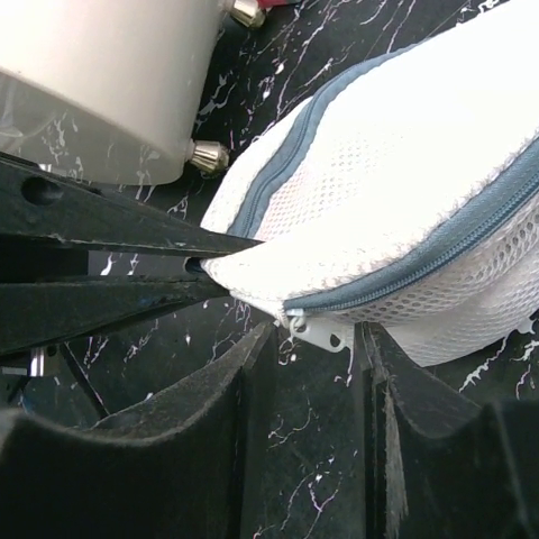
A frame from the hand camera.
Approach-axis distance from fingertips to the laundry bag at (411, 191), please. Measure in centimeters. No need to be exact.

Approx. 2 centimeters.

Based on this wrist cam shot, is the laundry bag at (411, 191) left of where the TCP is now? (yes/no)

No.

